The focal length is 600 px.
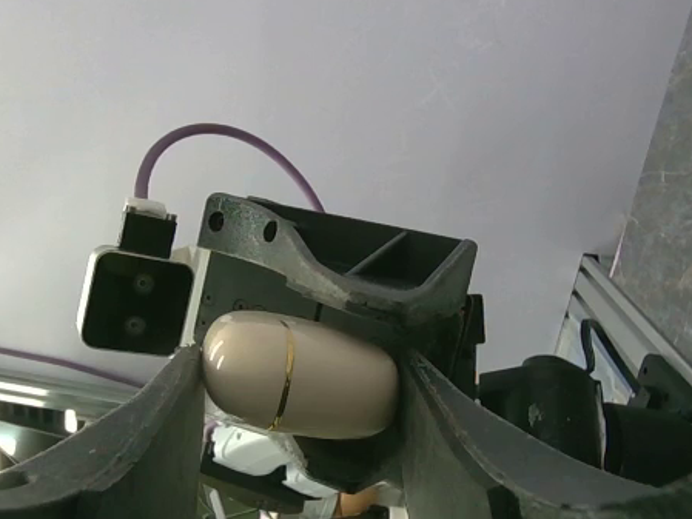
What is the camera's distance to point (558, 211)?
686 mm

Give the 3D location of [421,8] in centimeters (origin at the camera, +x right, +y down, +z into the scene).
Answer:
(7.7, -25.7, 62.5)

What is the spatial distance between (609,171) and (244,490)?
500mm

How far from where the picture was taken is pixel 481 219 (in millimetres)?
695

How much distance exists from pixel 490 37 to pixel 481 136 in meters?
0.100

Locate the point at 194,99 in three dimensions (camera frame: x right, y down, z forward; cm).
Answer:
(-16.9, -17.9, 66.7)

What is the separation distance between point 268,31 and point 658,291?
1.492 ft

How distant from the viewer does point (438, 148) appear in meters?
0.671

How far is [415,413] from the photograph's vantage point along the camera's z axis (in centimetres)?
11.3

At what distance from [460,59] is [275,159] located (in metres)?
0.224

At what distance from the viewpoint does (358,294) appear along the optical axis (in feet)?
0.438

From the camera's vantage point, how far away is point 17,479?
68 millimetres

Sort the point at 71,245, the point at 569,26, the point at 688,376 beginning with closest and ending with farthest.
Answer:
the point at 688,376
the point at 569,26
the point at 71,245

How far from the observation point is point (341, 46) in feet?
2.104

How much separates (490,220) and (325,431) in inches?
23.29

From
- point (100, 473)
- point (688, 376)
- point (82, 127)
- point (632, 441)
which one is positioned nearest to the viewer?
point (100, 473)

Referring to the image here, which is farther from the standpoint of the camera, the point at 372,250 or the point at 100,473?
the point at 372,250

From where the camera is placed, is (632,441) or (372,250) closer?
(372,250)

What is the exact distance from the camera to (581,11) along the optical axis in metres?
0.616

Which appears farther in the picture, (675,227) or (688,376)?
(675,227)

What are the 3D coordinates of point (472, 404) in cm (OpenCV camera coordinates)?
(2.1, 2.5, 10.3)

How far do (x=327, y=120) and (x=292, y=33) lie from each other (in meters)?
0.099

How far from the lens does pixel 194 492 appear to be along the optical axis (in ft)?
0.362
